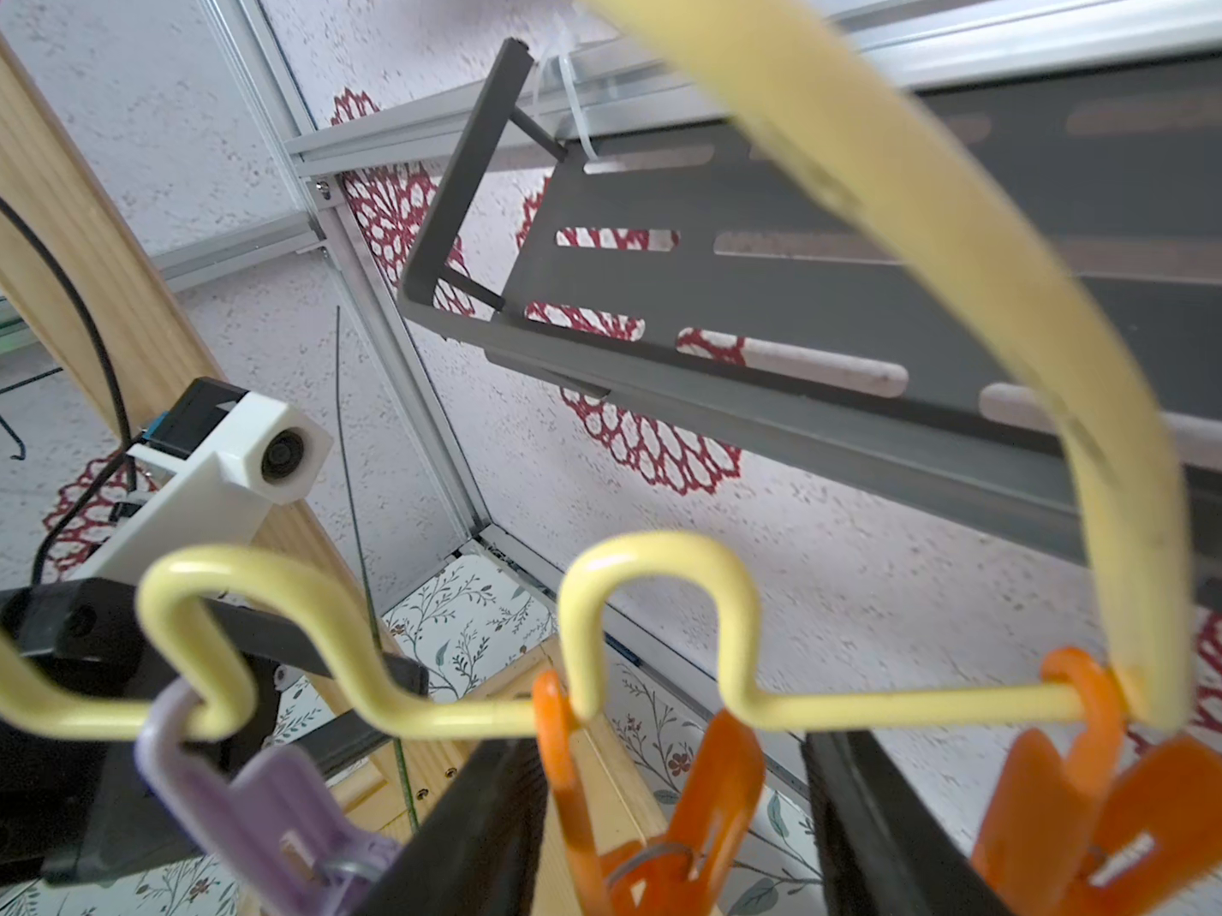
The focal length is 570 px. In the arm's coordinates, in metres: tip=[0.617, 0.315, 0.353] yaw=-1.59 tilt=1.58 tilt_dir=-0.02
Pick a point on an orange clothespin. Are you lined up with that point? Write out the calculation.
Orange clothespin: at (652, 881)
Where the gripper would land if lowered vertically: (680, 729)
Offset right in the picture ≈ -0.010 m
Offset up in the picture ≈ -0.010 m
Picture right, in the arm's axes = (cos(yaw), sin(yaw)) = (cos(-1.59), sin(-1.59)) = (-0.019, -1.000)
Picture up, in the arm's axes = (-sin(yaw), cos(yaw)) = (1.000, -0.019)
Move = offset right × picture right + offset up × picture up = -0.010 × (-0.019, -1.000) + (-0.010) × (1.000, -0.019) = (-0.010, 0.010) m
New position = tip + move = (0.617, 0.315) + (-0.010, 0.010) = (0.607, 0.325) m
Length of the move = √((-0.010)² + 0.010²) = 0.014 m
Lined up (within 0.02 m)? 0.014 < 0.02, so yes
